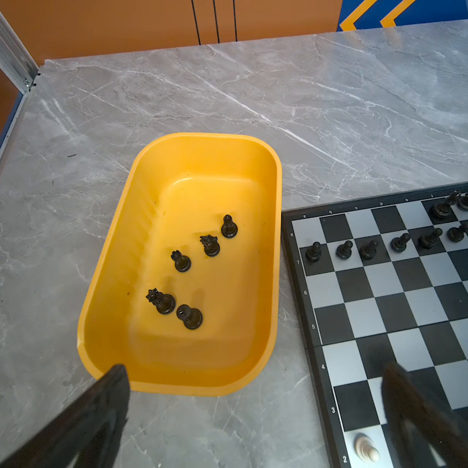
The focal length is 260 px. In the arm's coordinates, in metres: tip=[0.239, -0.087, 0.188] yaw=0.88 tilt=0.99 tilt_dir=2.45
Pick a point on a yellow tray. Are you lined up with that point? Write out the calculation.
Yellow tray: pixel (199, 178)
Going straight down, the gripper lands at: (254, 387)
Offset right in the image ≈ -0.072 m
Offset up in the image ≈ 0.228 m
Image right, in the arm's axes = (cos(yaw), sin(yaw)) = (cos(0.88), sin(0.88)) = (0.637, 0.771)
Image up, in the arm's axes = (-sin(yaw), cos(yaw)) = (-0.771, 0.637)
Move = offset right × image right + offset up × image up = -0.072 × (0.637, 0.771) + 0.228 × (-0.771, 0.637) = (-0.222, 0.090) m
New position = tip + move = (0.239, -0.087) + (-0.222, 0.090) = (0.017, 0.003) m
Distance to move = √((-0.222)² + 0.090²) = 0.240 m
Lined up (within 0.02 m)? 0.240 ≥ 0.02, so no
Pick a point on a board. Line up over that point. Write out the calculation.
Board: pixel (446, 309)
Going straight down, the gripper lands at: (254, 387)
Offset right in the image ≈ 0.191 m
Offset up in the image ≈ 0.061 m
Image right, in the arm's axes = (cos(yaw), sin(yaw)) = (cos(0.88), sin(0.88)) = (0.637, 0.771)
Image up, in the arm's axes = (-sin(yaw), cos(yaw)) = (-0.771, 0.637)
Move = offset right × image right + offset up × image up = 0.191 × (0.637, 0.771) + 0.061 × (-0.771, 0.637) = (0.075, 0.186) m
New position = tip + move = (0.239, -0.087) + (0.075, 0.186) = (0.314, 0.099) m
Distance to move = √(0.075² + 0.186²) = 0.201 m
Lined up to begin with (within 0.02 m)? 0.201 ≥ 0.02, so no
